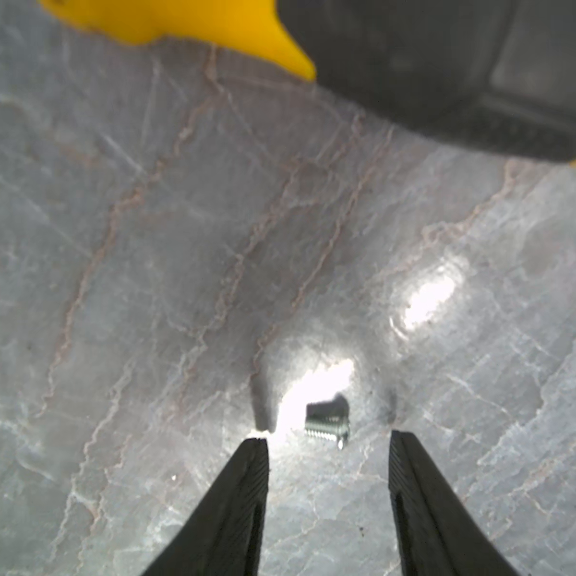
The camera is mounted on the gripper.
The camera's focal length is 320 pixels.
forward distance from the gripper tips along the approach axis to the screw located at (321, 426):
0.010 m
